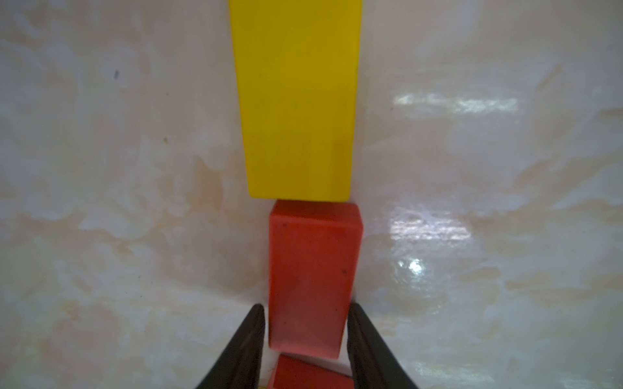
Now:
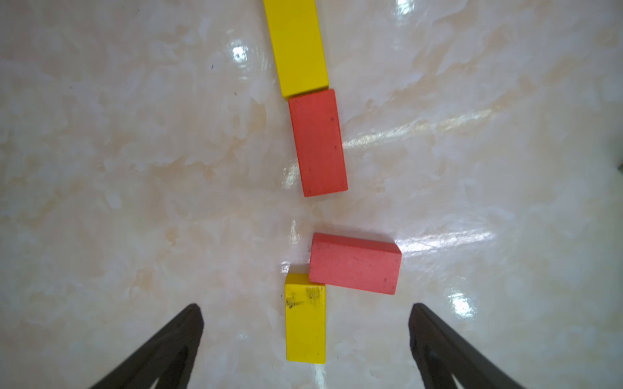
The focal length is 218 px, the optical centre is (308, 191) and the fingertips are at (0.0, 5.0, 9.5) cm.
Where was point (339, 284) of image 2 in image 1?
out of view
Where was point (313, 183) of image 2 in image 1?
[286, 339]
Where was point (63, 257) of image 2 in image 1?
out of view
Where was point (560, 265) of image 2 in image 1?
out of view
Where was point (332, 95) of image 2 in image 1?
[356, 236]
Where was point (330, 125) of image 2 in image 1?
[337, 279]
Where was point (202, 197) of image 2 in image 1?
[113, 277]
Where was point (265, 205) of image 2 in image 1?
[212, 309]
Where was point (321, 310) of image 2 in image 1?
out of view
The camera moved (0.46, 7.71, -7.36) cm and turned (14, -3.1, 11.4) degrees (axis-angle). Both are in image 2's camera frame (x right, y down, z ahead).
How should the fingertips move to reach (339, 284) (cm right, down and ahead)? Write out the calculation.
Same point in image 1: out of view, so can't triangulate
Depth: about 15.6 cm
Right of the camera: about 2.3 cm
Down from the camera: about 6.3 cm
Offset = (right, down, depth) - fingertips = (2.3, 6.3, 15.6) - (0.0, 5.0, 9.5) = (2.3, 1.3, 6.1) cm
Between the fingers? no
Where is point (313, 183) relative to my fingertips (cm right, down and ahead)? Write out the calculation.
Same point in image 1: (286, 339)
Lens distortion: small
Without the rotation = (286, 339) rotated by (-14, 3.1, -11.4) degrees = (337, 435)
Shift in y = 435 - 183 = 252 px
Pixels from centre = 435 - 191 = 244 px
Depth = (focal length * move down - pixels from centre * move ahead) / shift = (218 * 7.71 - 244 * (-7.36)) / 252 = (1680.78 - (-1795.84)) / 252 = 3476.62 / 252 = 13.8 cm
Right of the camera = (x - centre x) * depth / focal length = (313 - 308) * 13.8 / 218 = 0.3 cm
Down from the camera = (y - centre y) * depth / focal length = (183 - 191) * 13.8 / 218 = -0.5 cm
Offset = (right, down, depth) - fingertips = (0.3, -0.5, 13.8) - (0.0, 5.0, 9.5) = (0.3, -5.5, 4.3) cm
Between the fingers? no
